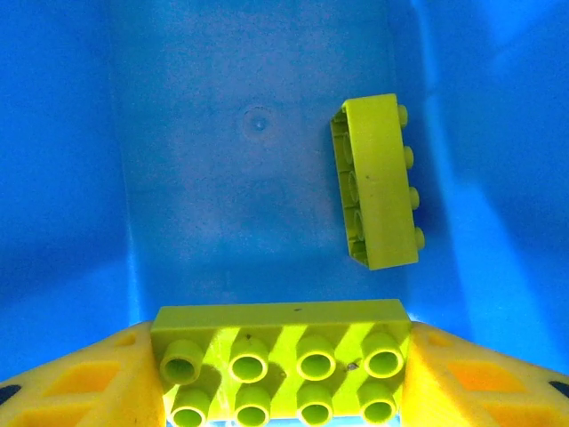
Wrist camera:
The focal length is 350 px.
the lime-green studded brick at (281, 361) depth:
8.5 cm
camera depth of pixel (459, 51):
11.1 cm
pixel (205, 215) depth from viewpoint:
15.8 cm
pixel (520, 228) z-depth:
9.0 cm
